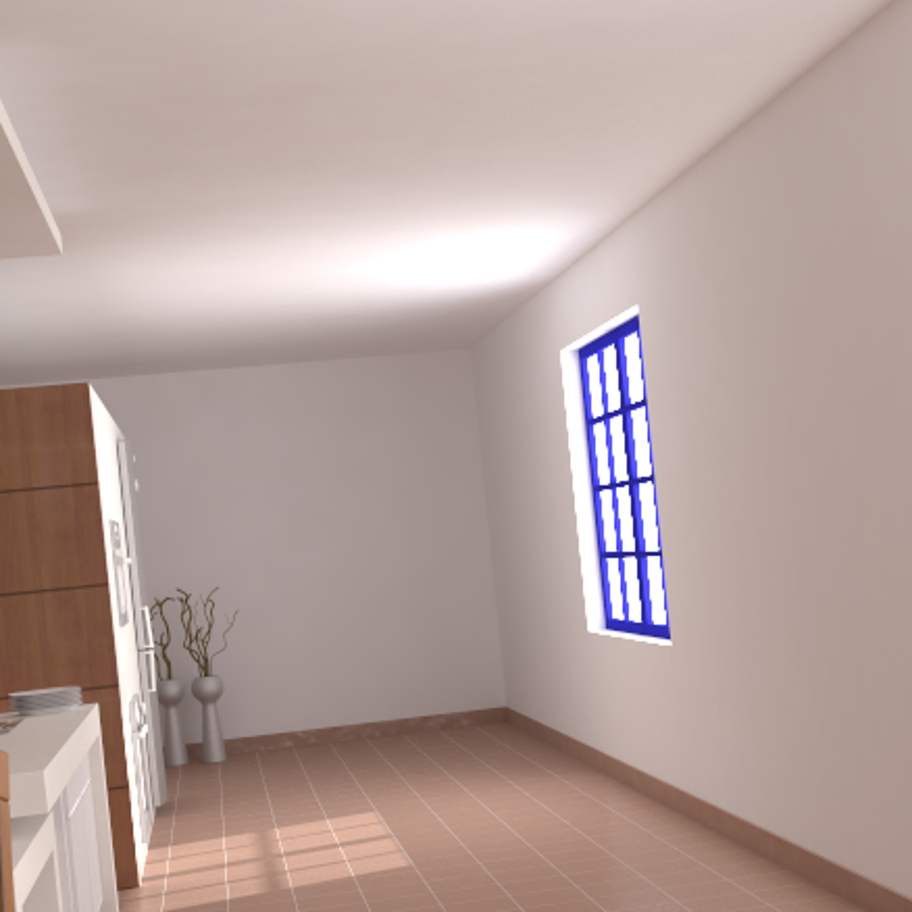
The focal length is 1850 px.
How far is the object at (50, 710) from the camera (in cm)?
620.6
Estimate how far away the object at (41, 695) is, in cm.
620.5
